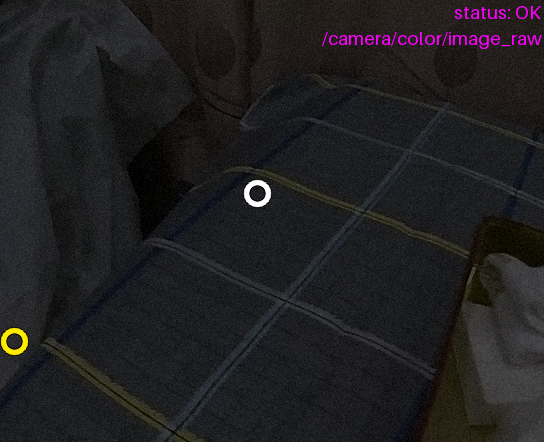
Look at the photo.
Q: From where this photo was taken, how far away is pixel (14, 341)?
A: around 61.2 cm
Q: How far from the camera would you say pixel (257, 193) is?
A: around 38.7 cm
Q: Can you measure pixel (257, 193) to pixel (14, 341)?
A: around 47.3 cm
